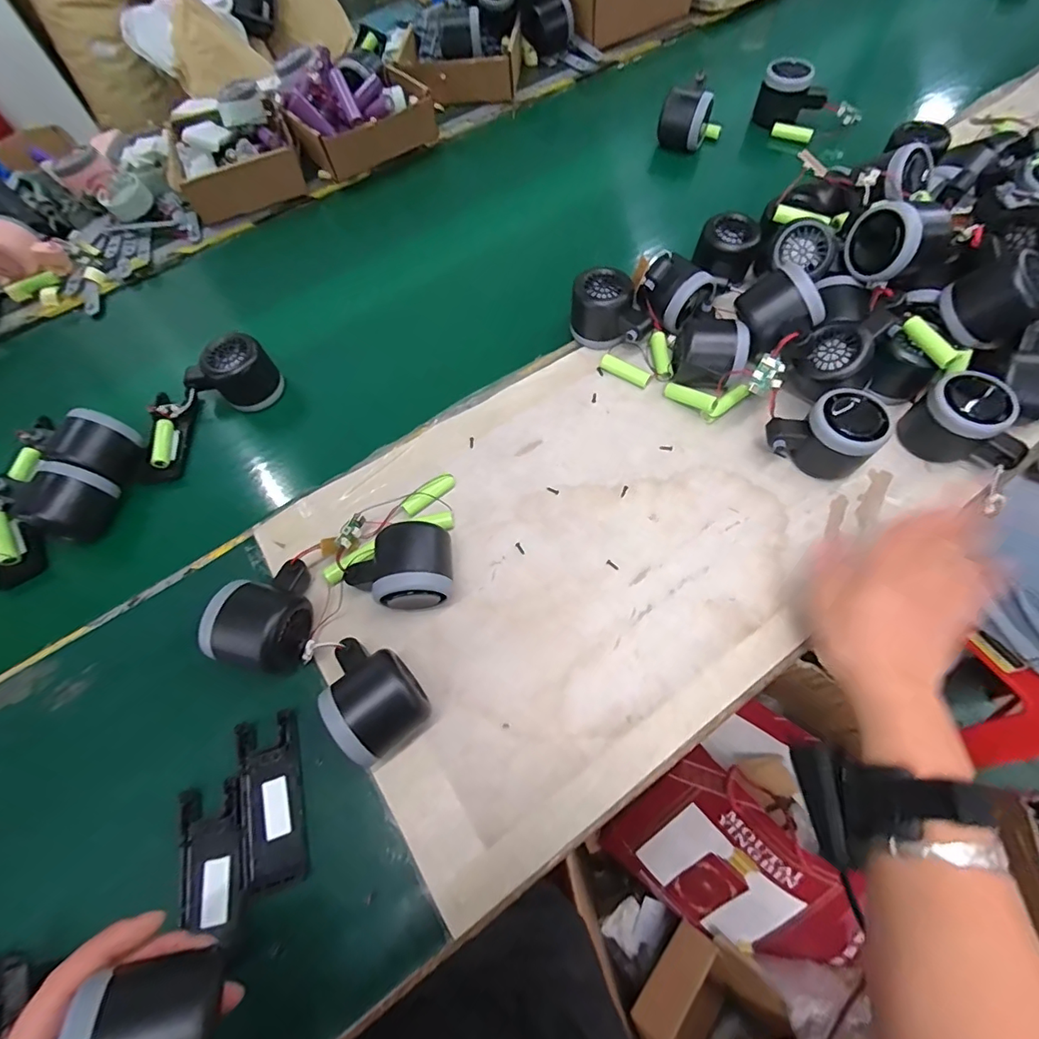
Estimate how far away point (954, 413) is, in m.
0.379
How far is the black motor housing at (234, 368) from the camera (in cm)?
48.5
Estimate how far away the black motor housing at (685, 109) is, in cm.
63.7
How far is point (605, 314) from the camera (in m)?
0.452
